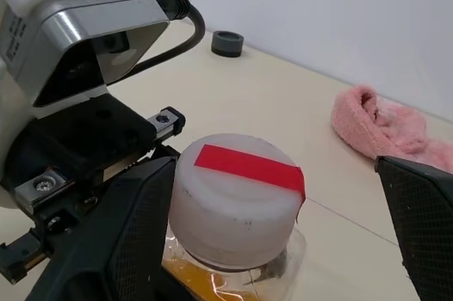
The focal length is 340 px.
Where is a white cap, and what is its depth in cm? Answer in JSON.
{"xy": [236, 196], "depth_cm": 9.6}
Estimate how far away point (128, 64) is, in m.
0.132
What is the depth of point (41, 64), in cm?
9.6
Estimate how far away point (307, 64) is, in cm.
66.1
